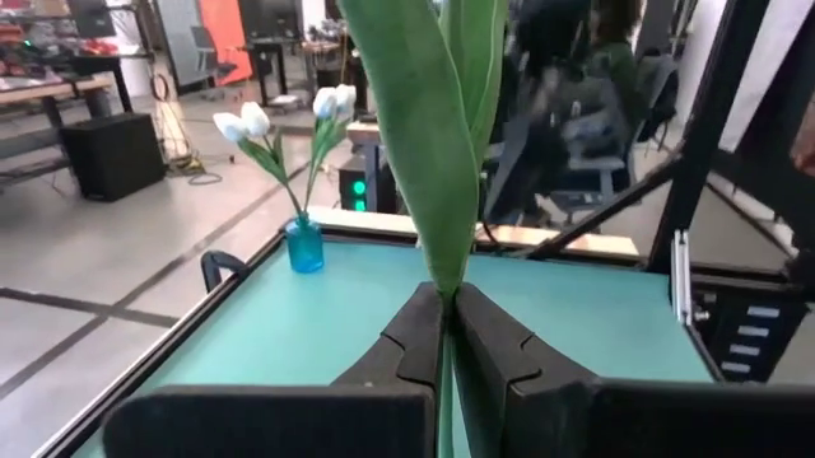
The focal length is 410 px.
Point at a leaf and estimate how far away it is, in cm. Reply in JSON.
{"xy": [397, 37], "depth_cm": 8.9}
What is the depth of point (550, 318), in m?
0.636
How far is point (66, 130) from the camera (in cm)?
300.3
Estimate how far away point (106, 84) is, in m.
3.418
